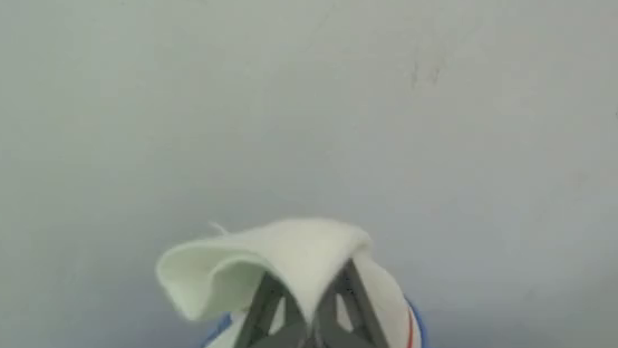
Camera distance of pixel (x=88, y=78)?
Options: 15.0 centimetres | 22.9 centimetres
22.9 centimetres
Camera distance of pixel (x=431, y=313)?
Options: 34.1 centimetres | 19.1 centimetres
34.1 centimetres
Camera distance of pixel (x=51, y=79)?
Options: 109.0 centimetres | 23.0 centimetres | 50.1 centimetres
23.0 centimetres
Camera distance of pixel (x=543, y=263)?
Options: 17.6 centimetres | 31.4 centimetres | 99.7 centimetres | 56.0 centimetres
31.4 centimetres
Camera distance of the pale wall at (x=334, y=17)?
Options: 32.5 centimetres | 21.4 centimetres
21.4 centimetres
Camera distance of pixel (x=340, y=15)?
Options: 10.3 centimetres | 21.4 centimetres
21.4 centimetres
